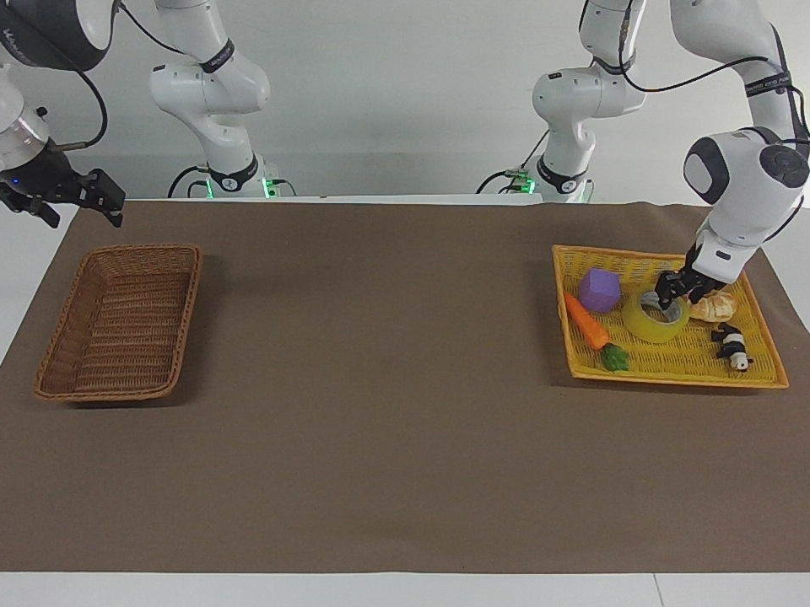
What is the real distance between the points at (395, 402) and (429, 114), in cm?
116.5
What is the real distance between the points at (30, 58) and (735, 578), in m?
1.15
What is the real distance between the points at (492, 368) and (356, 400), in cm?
26.5
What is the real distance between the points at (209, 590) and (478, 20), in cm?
153.7
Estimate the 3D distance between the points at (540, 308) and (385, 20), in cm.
98.7
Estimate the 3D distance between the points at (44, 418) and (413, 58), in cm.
135.7
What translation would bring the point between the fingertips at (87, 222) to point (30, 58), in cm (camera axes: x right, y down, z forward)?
7.0, -13.5, -21.7
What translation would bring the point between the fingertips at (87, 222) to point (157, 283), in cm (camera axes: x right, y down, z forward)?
-4.4, 7.7, 31.9
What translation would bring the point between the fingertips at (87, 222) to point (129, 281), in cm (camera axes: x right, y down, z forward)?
-10.3, 7.2, 32.2
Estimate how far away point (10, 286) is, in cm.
108.1
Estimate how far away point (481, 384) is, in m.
0.97
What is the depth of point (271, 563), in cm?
78.7
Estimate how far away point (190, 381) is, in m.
0.96
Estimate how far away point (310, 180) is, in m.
1.97
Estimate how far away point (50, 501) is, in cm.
83.4
